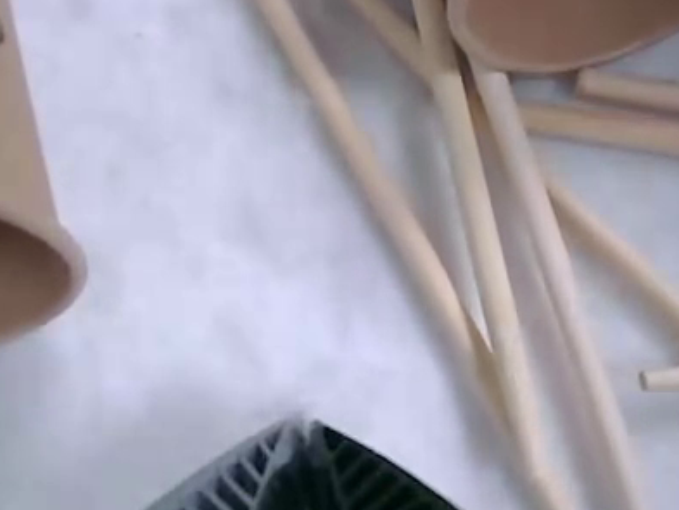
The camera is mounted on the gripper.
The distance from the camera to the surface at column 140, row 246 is 14.4 cm.
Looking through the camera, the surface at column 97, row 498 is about 13.5 cm away.
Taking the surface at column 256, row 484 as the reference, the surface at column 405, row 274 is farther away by 2.9 cm.
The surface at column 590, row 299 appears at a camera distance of 13.7 cm.
